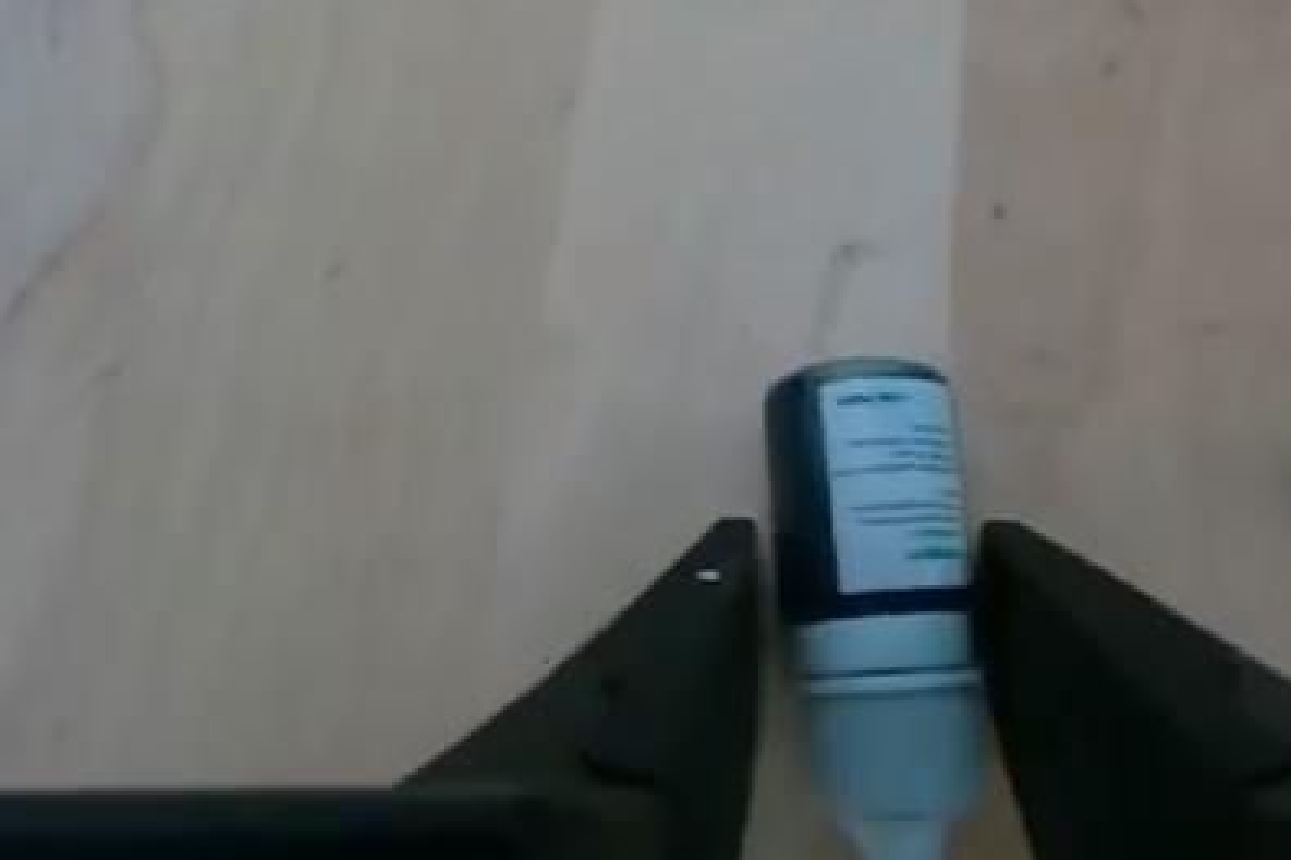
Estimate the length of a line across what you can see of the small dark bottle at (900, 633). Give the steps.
Real size ≈ 1.6 cm
Edge pixels: (785, 641), (971, 629)
Size in the image = √((971 − 785)² + (641 − 629)²) = 186 px
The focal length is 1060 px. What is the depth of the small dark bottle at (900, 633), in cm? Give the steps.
Distance = focal length × real size / size in the image = 1060 × 1.6 / 186 = 9.1 cm
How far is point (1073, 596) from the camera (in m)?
0.09
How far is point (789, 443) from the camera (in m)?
0.09
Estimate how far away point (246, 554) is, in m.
0.10
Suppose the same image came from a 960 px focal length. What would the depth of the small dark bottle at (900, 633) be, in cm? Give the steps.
Distance = focal length × real size / size in the image = 960 × 1.6 / 186 = 8.3 cm
